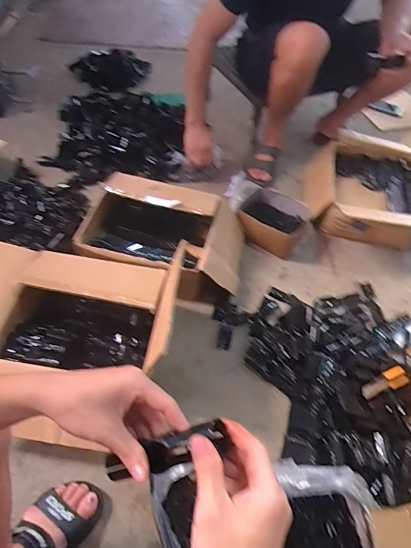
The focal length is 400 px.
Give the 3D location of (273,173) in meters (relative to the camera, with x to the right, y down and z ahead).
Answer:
(0.233, -0.344, 1.357)

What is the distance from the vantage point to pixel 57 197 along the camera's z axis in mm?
1137

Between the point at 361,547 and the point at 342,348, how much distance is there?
0.39 meters

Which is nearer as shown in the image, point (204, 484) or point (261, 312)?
point (204, 484)

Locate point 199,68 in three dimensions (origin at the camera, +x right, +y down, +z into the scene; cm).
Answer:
(-2.2, -72.7, 140.8)

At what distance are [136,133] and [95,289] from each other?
63.5cm

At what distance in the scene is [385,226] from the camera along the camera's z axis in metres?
1.17

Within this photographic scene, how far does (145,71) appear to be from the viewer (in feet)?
5.50

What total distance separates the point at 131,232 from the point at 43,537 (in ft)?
2.26

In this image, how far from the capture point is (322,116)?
153.9cm

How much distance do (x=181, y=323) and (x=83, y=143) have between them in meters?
0.70

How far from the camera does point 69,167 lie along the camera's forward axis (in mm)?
1276

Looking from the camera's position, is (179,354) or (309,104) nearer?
(179,354)

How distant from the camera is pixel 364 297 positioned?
109.1 centimetres

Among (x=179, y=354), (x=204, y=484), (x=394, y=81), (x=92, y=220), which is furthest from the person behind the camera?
(x=394, y=81)

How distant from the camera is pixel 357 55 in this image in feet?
4.79

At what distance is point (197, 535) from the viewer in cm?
30.8

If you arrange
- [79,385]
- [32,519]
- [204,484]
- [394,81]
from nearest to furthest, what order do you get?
[204,484]
[79,385]
[32,519]
[394,81]

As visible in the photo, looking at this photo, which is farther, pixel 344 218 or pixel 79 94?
pixel 79 94

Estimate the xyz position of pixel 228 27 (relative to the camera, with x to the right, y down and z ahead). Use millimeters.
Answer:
(70, -762, 1229)

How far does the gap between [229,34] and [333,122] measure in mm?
490

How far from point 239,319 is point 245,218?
284mm

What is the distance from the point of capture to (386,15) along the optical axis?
3.897 ft
